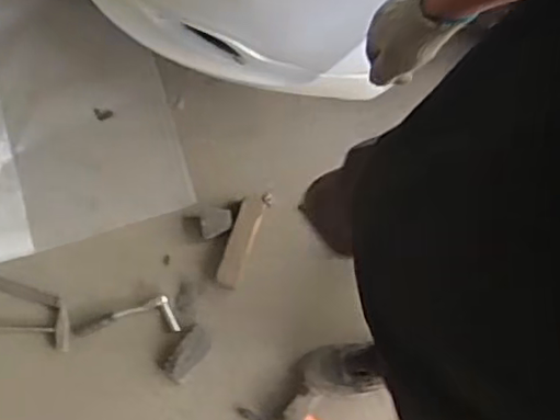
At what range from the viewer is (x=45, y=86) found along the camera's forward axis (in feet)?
4.954

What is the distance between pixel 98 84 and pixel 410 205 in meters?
1.100

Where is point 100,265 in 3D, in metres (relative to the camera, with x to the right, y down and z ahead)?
(-0.380, 0.118, 1.416)

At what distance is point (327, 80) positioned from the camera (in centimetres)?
121.1

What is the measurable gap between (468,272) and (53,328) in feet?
3.353

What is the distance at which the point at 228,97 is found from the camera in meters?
1.518

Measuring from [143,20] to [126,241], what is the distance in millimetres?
466

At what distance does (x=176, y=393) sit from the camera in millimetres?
1342

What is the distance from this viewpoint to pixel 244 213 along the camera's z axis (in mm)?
1470

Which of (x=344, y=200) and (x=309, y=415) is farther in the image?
(x=309, y=415)

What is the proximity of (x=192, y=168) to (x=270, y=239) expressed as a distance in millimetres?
228

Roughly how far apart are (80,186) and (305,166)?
49.4 cm

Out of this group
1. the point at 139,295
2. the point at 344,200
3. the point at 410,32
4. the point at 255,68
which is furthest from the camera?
the point at 139,295

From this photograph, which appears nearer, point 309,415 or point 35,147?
point 309,415

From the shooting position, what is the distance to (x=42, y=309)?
1374 mm

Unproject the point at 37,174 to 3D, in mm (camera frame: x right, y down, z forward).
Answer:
(-525, -76, 1452)

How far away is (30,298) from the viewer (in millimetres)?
1380

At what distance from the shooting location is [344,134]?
60.35 inches

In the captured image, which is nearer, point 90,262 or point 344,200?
point 344,200

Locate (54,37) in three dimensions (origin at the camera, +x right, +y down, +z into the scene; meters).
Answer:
(-0.521, -0.397, 1.557)

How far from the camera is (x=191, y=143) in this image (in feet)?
4.870

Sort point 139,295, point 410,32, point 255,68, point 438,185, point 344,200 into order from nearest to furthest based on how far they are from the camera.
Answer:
point 438,185, point 410,32, point 344,200, point 255,68, point 139,295

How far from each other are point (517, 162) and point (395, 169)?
0.330 ft
